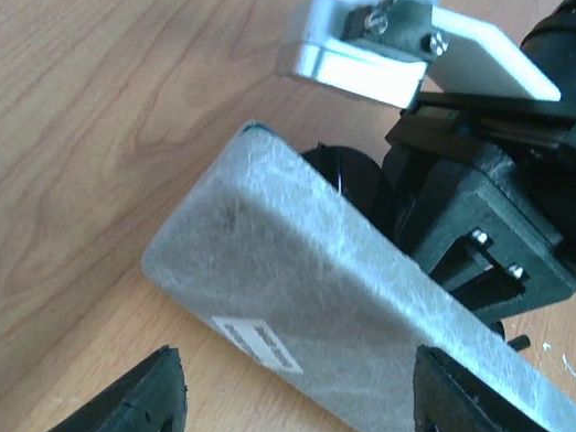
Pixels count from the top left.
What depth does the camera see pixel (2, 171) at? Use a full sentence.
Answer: From the viewpoint of this photo, pixel (2, 171) is 14.0 cm away.
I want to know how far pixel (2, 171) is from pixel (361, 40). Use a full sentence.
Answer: The real-world distance between pixel (2, 171) and pixel (361, 40) is approximately 11.9 cm.
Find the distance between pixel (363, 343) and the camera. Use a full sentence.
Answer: From the look of it, pixel (363, 343) is 11.3 cm from the camera.
